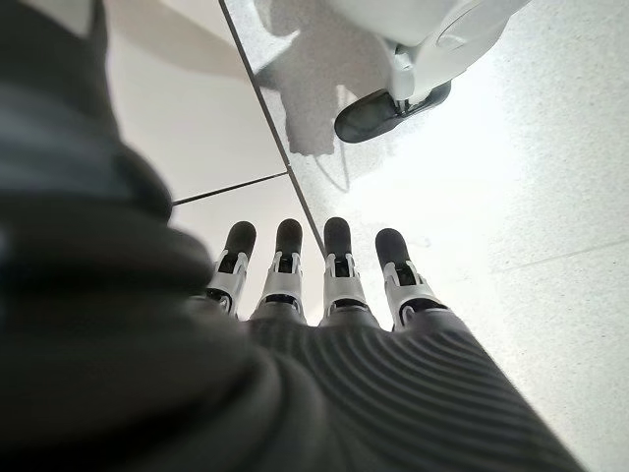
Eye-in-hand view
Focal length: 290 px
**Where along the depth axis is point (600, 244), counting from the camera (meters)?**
~0.428 meters

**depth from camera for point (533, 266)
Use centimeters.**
~46.3 centimeters

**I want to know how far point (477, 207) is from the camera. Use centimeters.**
~46.3 centimeters

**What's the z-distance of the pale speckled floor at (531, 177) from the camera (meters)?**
~0.432 meters

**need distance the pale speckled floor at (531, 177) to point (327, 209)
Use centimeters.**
~31.0 centimeters

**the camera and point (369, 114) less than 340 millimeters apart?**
no

